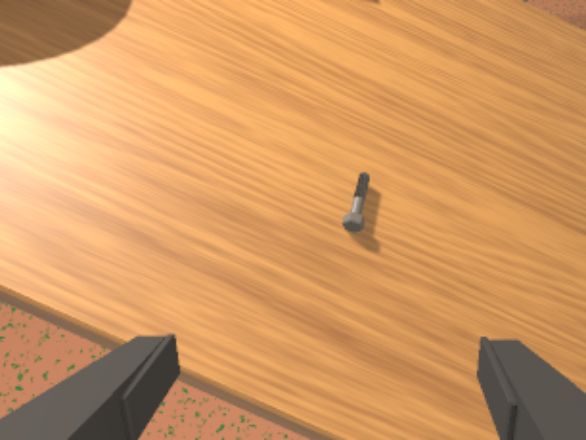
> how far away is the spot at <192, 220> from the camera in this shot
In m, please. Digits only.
0.263
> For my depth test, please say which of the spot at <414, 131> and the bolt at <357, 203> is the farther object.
spot at <414, 131>
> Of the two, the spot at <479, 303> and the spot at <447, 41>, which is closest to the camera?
spot at <479, 303>
